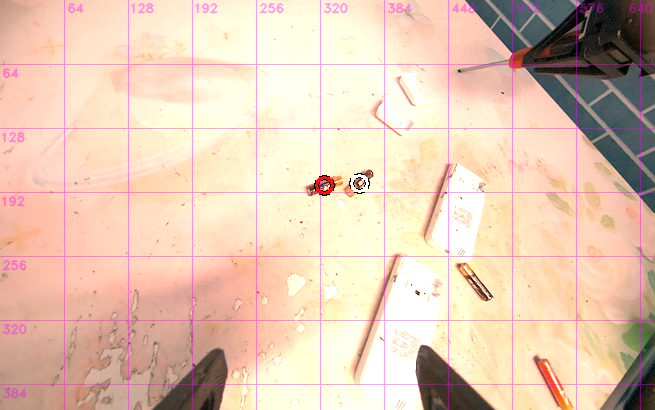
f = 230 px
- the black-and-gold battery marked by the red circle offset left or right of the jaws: Right by 1.0 centimeters
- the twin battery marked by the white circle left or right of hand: Right
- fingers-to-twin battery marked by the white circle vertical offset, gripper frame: Up by 0.5 centimeters
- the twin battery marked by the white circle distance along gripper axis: 20.3 centimeters
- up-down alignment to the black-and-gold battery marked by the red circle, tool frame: Up by 0.6 centimeters
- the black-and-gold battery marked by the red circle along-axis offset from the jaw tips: 19.3 centimeters
